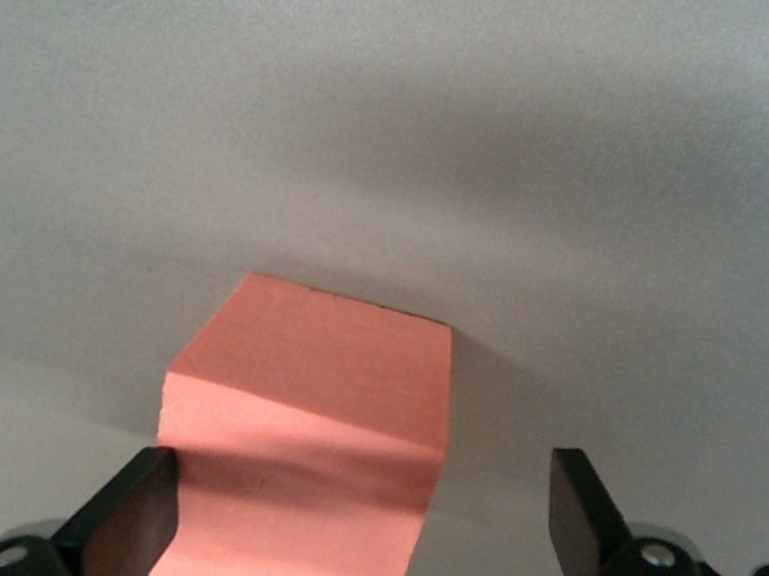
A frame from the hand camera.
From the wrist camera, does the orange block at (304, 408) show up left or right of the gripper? left
